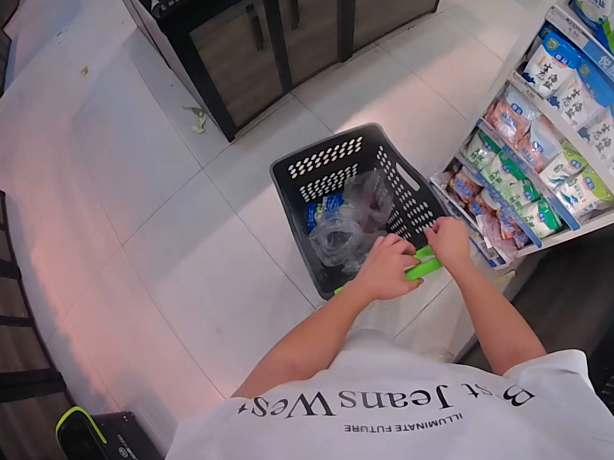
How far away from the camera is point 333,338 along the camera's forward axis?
411 millimetres

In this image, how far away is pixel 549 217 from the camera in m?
0.889

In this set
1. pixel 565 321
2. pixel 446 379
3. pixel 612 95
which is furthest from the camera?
pixel 565 321

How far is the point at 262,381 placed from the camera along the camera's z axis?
1.104ft

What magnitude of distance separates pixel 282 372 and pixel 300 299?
1074 mm

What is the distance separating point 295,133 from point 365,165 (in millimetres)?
498

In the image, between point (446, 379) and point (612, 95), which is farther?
point (612, 95)

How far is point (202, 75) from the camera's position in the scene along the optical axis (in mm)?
1135

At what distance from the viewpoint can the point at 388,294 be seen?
0.509 m

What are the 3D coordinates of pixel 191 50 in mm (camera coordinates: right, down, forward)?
(-448, -637, 1014)

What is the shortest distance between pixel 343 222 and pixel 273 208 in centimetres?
43.7

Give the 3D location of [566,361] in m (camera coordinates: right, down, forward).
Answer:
(0.266, 0.144, 0.245)

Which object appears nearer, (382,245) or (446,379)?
(446,379)

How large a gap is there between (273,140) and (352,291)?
1225 mm

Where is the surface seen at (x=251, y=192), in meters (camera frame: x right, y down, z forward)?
(-0.256, -0.169, 1.490)

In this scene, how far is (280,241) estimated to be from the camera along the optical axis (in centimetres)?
144.9

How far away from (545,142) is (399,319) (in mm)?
927

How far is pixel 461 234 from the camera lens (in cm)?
50.3

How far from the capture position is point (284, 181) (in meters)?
1.023

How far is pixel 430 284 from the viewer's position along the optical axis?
132.8 centimetres

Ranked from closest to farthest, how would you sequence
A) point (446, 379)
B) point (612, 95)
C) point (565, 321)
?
1. point (446, 379)
2. point (612, 95)
3. point (565, 321)

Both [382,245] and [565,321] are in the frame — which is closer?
[382,245]

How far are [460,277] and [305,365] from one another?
0.861 feet
